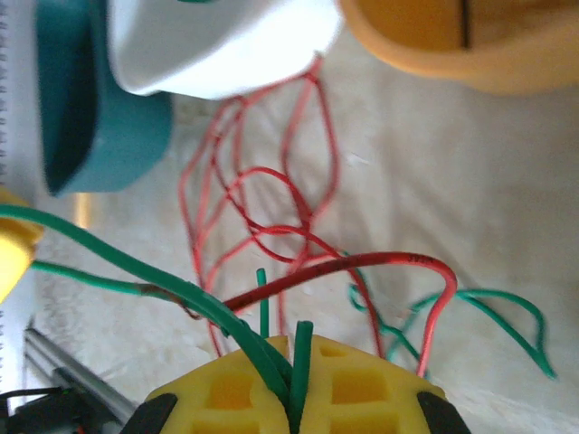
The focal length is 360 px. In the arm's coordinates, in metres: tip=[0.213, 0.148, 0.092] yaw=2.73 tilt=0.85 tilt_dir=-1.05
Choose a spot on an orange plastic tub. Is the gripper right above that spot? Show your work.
Orange plastic tub: pixel (521, 42)
Where the gripper would land: (424, 300)
Offset right in the picture ~ 0.048 m
Offset up in the picture ~ 0.075 m
Picture right, in the arm's axes = (cos(yaw), sin(yaw)) = (cos(2.73), sin(2.73)) = (-0.916, 0.400)
Picture up, in the arm's axes = (-sin(yaw), cos(yaw)) = (-0.400, -0.916)
Move = offset right * picture right + offset up * picture up = 0.048 * (-0.916, 0.400) + 0.075 * (-0.400, -0.916) = (-0.074, -0.049) m
Target = tip + move = (0.213, 0.148) + (-0.074, -0.049) = (0.139, 0.099) m
Distance to move = sqrt((-0.074)**2 + (-0.049)**2) = 0.089 m
Lined up (within 0.02 m)? 0.089 >= 0.02, so no
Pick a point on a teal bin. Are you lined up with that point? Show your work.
Teal bin: pixel (105, 135)
Where the gripper would land: (424, 300)
Offset right in the picture ~ -0.204 m
Offset up in the picture ~ 0.098 m
Picture right, in the arm's axes = (cos(yaw), sin(yaw)) = (cos(2.73), sin(2.73)) = (-0.916, 0.400)
Picture up, in the arm's axes = (-sin(yaw), cos(yaw)) = (-0.400, -0.916)
Move = offset right * picture right + offset up * picture up = -0.204 * (-0.916, 0.400) + 0.098 * (-0.400, -0.916) = (0.148, -0.171) m
Target = tip + move = (0.213, 0.148) + (0.148, -0.171) = (0.361, -0.023) m
Distance to move = sqrt(0.148**2 + (-0.171)**2) = 0.226 m
Lined up (within 0.02 m)? 0.226 >= 0.02, so no
